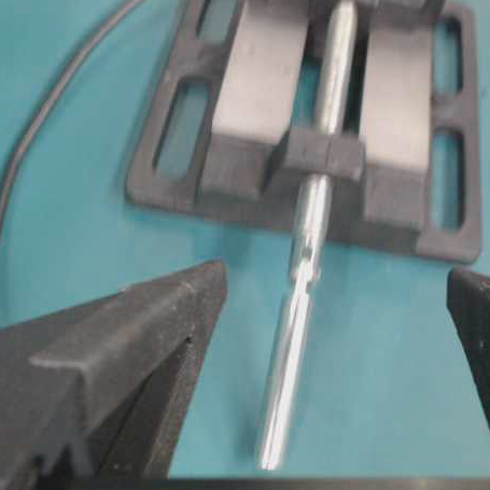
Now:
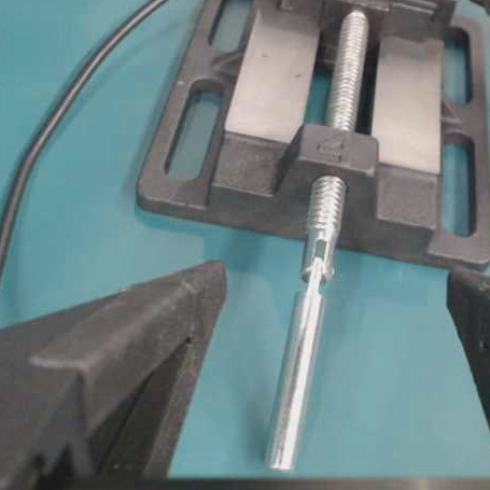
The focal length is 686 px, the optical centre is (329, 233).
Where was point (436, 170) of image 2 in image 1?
[424, 167]
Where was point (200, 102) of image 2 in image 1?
[188, 96]
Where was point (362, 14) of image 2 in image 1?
[350, 8]
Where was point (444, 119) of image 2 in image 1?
[433, 110]
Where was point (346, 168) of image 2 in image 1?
[332, 172]
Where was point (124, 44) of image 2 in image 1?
[111, 37]
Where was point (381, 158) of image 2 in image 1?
[369, 158]
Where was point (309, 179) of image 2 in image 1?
[296, 181]
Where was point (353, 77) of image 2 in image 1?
[341, 75]
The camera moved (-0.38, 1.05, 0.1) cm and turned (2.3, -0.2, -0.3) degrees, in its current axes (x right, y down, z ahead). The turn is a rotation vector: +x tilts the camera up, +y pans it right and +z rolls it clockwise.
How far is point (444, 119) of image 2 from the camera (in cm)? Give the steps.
Match in image 1: (433, 110)
Lens distortion: small
Without the rotation = (433, 110) rotated by (-2.3, 0.2, 0.3) degrees = (435, 139)
Parallax in y = 139 - 119 = 20 px
Pixels from centre = 139 - 233 = -94 px
Depth = (focal length * move down - pixels from centre * move ahead) / parallax = (686 * 1.05 - (-94) * 0.1) / 20 = (720.3 - (-9.4)) / 20 = 729.7 / 20 = 36.5 cm
